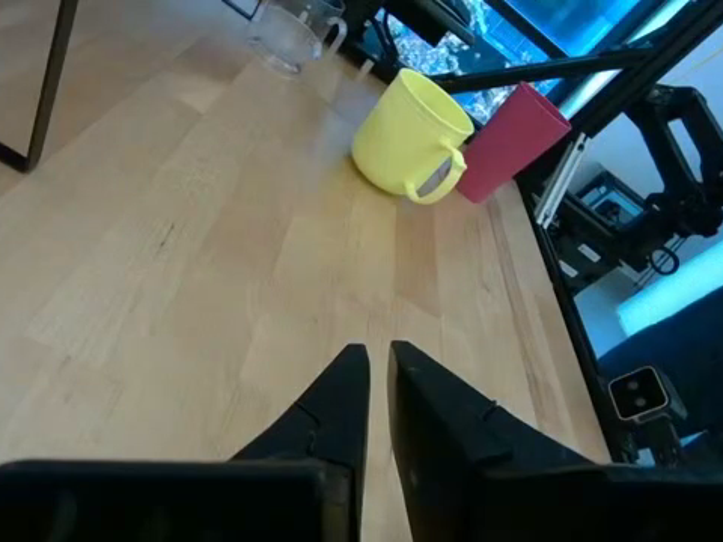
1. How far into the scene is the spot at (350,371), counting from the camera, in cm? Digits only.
9
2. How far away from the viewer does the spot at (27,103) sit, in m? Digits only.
0.28
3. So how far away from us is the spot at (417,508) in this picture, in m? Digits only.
0.08
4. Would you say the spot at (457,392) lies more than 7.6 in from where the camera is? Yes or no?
no
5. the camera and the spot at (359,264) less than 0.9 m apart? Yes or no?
yes
